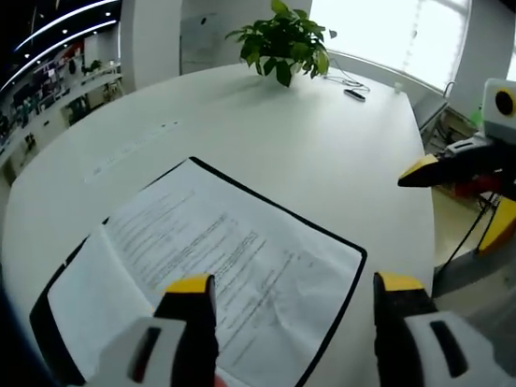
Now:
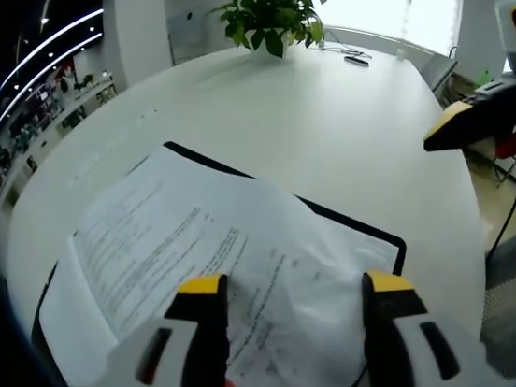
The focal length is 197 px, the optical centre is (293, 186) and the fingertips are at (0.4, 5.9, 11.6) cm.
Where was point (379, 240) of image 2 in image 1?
[351, 248]
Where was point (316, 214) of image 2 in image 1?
[311, 228]
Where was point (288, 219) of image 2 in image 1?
[294, 230]
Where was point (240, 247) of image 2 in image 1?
[260, 244]
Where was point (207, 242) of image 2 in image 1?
[233, 239]
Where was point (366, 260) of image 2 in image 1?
[341, 260]
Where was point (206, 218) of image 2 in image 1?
[232, 222]
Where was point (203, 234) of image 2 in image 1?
[230, 233]
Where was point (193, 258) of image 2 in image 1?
[222, 249]
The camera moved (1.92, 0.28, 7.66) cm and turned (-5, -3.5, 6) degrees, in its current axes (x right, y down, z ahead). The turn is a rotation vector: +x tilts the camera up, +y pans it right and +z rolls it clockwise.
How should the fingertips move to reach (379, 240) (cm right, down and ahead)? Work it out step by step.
Match in image 1: (351, 248)
Lens distortion: small
With the camera's turn undone = (351, 248) rotated by (5, 3.5, -6) degrees = (368, 224)
Disparity in y = 224 - 240 = -16 px
Pixels from centre = 224 - 186 = 38 px
Depth = (focal length * move down - pixels from centre * move ahead) / disparity = (197 * 0.28 - 38 * 7.66) / (-16) = (55.16 - 291.08) / (-16) = -235.92 / (-16) = 14.7 cm
Right of the camera ≈ 7.1 cm
Down from the camera ≈ 4.5 cm
From the fingertips = (right, down, depth) - fingertips = (7.1, 4.5, 14.7) - (0.4, 5.9, 11.6) = (6.7, -1.4, 3.1) cm
Is that point where the fingertips would close? no
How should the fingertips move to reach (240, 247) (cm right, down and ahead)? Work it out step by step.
Match in image 1: (260, 244)
Lens distortion: small
With the camera's turn undone = (260, 244) rotated by (5, 3.5, -6) degrees = (278, 228)
Disparity in x = 278 - 240 = 38 px
Pixels from centre = 278 - 293 = -15 px
Depth = (focal length * move right - pixels from centre * move ahead) / disparity = (197 * 1.92 - (-15) * 7.66) / 38 = (378.24 - (-114.9)) / 38 = 493.14 / 38 = 13.0 cm
Right of the camera ≈ -3.7 cm
Down from the camera ≈ 4.3 cm
From the fingertips = (right, down, depth) - fingertips = (-3.7, 4.3, 13.0) - (0.4, 5.9, 11.6) = (-4.1, -1.6, 1.4) cm
Is that point where the fingertips would close? maybe
